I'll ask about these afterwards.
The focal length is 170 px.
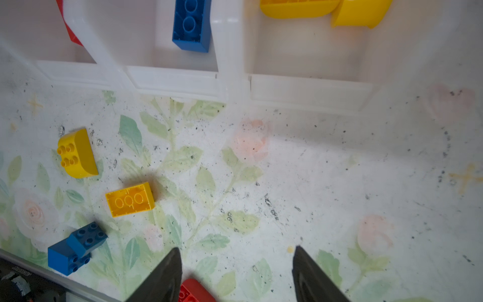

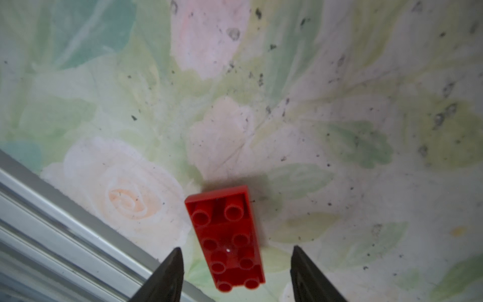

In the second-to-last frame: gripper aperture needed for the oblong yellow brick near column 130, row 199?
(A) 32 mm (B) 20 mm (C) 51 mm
A

